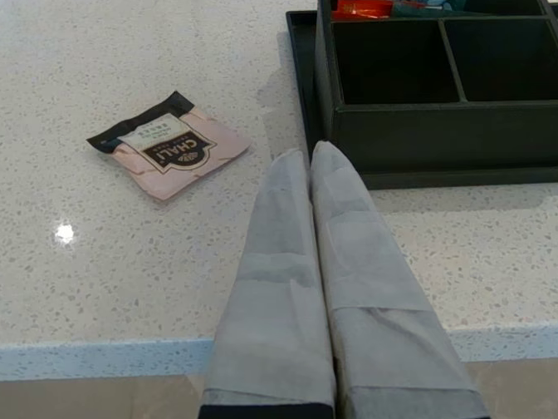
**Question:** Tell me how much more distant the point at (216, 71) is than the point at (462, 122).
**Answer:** around 14 cm

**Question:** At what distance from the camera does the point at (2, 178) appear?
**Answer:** around 38 cm

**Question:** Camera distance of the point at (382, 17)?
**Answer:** around 36 cm

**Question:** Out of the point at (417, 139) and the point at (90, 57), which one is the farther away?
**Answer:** the point at (90, 57)

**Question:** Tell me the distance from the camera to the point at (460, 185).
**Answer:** around 37 cm

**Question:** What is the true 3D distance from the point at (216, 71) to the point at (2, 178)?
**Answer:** around 20 cm

